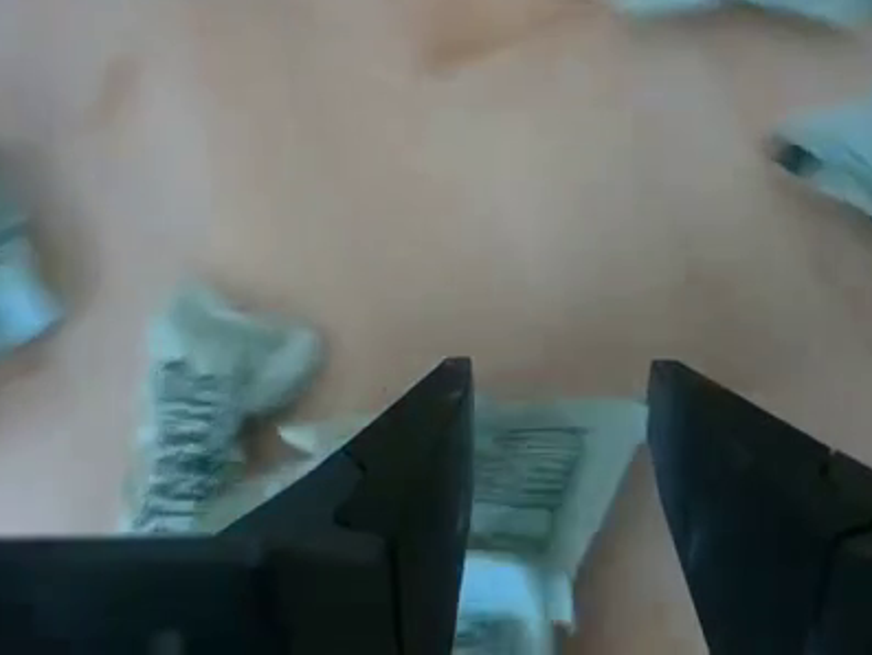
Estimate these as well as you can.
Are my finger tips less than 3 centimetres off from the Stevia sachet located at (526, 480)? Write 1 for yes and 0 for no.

1

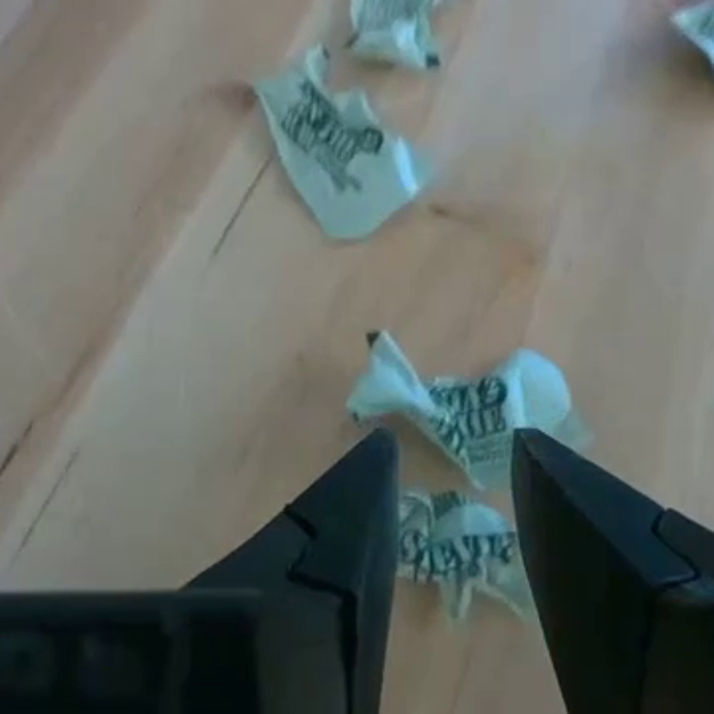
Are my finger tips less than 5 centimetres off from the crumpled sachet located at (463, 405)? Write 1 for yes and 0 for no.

1

